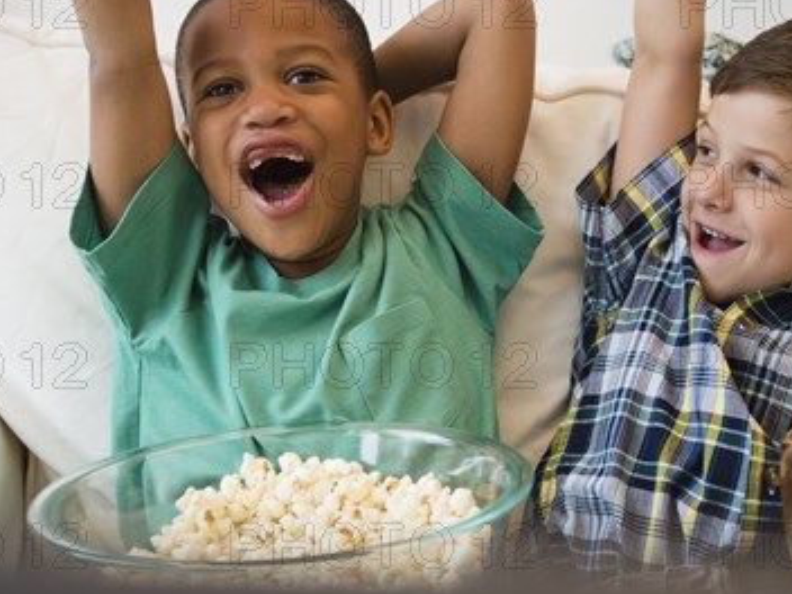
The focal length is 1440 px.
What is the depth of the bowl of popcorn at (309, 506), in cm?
103.4
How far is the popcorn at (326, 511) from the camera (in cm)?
100.8
